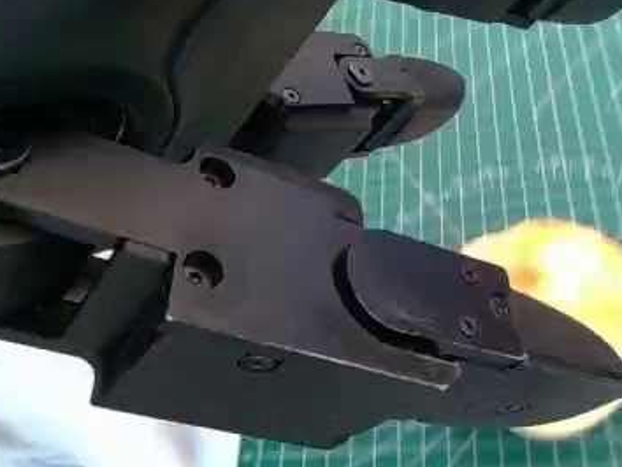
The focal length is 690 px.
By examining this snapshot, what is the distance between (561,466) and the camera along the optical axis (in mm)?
238

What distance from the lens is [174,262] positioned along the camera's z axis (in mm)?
69

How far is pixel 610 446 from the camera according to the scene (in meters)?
0.23

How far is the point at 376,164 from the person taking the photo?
348 mm

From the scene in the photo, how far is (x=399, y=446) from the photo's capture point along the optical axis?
0.26 m

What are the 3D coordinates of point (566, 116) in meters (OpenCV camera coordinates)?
(0.122, -0.056, 0.319)

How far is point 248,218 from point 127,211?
0.01 m

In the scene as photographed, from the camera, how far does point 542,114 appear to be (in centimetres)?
32.4

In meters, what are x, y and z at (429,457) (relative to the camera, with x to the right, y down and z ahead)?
(0.044, 0.083, 0.258)

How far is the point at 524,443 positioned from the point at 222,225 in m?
0.21

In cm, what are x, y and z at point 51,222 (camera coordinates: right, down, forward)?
(-2.3, -0.1, 6.4)

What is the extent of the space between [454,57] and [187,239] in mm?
326

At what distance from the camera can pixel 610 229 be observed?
0.28m

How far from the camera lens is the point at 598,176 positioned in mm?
295

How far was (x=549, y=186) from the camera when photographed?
30.1cm
